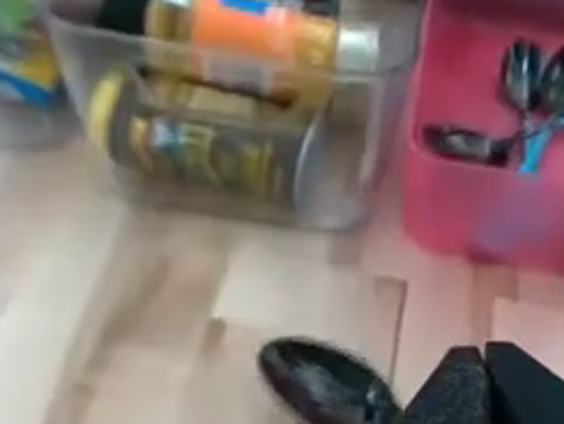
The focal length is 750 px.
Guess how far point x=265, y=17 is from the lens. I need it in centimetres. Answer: It's about 36.5 centimetres away.
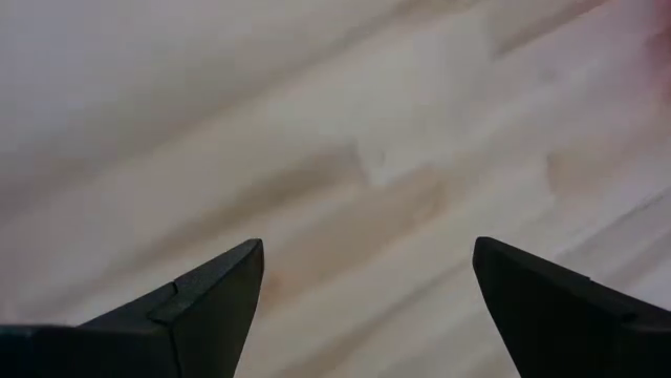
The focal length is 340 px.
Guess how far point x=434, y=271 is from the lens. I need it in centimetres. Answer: It's about 27.0 centimetres away.
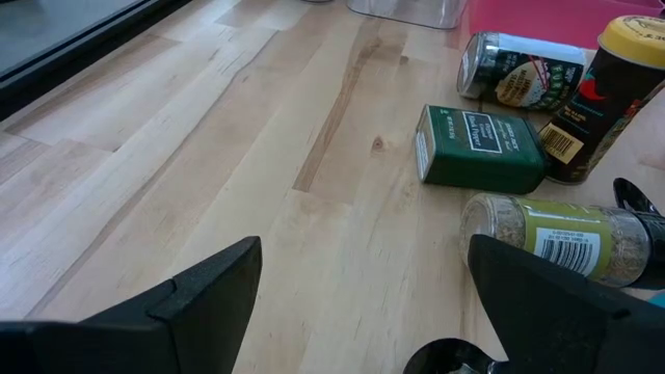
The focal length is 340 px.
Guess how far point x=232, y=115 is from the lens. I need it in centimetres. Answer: It's about 27.8 centimetres away.
